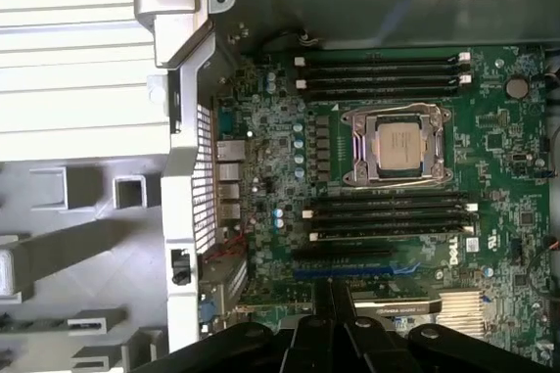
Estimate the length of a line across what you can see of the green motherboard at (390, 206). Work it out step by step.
Real size ≈ 28.7 cm
Endpoints: (239, 209), (548, 204)
Apparent size = √((548 − 239)² + (209 − 204)²) = 309 px
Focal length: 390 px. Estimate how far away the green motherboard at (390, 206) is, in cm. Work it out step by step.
Depth = focal length × real size / apparent size = 390 × 28.7 / 309 = 36.2 cm
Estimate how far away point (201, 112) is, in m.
0.286
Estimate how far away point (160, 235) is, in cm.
37.5
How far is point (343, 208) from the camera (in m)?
0.354
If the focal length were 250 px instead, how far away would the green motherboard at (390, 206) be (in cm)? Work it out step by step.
Depth = focal length × real size / apparent size = 250 × 28.7 / 309 = 23.2 cm
